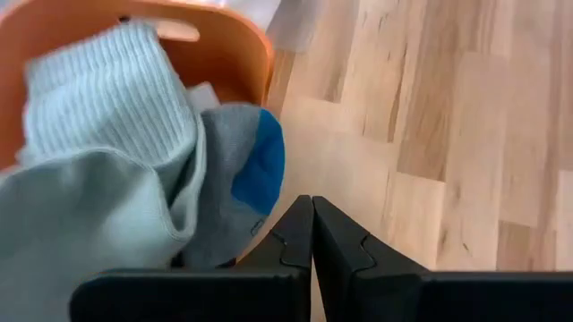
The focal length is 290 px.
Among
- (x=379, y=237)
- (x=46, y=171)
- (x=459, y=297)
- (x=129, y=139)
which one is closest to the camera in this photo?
(x=459, y=297)

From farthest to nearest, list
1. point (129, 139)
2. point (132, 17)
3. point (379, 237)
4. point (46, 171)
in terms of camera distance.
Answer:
1. point (379, 237)
2. point (132, 17)
3. point (129, 139)
4. point (46, 171)

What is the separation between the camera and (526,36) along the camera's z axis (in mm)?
246

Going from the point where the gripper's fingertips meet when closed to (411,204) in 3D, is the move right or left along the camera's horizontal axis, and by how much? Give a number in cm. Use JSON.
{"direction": "right", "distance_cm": 8.1}

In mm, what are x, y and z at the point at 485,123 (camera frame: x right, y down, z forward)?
(157, -31, 229)

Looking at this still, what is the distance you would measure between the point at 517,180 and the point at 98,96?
0.28 m

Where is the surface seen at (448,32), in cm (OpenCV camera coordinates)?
(13.7, -11.1, 24.5)

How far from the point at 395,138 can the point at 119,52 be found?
190 mm

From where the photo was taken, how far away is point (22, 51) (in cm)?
15.4

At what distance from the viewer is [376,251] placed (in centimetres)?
6.5

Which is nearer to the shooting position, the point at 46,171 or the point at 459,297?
the point at 459,297

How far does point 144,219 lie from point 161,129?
49mm

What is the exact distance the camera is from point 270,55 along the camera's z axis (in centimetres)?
15.8

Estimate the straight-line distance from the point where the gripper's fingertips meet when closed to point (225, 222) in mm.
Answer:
50

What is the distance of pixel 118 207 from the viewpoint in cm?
10.3

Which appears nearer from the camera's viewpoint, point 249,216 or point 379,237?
point 249,216

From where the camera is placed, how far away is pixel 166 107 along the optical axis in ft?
0.45

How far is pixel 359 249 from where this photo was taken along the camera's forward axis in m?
0.07

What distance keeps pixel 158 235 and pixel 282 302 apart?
7.8cm

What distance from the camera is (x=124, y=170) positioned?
0.10 meters

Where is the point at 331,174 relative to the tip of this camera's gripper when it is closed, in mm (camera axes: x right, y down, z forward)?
(22, -10, 107)

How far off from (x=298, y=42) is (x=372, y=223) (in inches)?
6.09

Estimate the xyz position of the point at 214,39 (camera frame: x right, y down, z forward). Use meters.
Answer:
(-0.045, -0.074, 0.174)

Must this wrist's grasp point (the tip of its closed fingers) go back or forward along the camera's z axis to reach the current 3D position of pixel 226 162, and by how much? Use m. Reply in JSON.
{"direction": "forward", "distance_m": 0.028}

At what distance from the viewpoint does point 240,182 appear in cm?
14.4

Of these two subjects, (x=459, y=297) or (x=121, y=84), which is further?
(x=121, y=84)

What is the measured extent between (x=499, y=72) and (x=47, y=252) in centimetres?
31.1
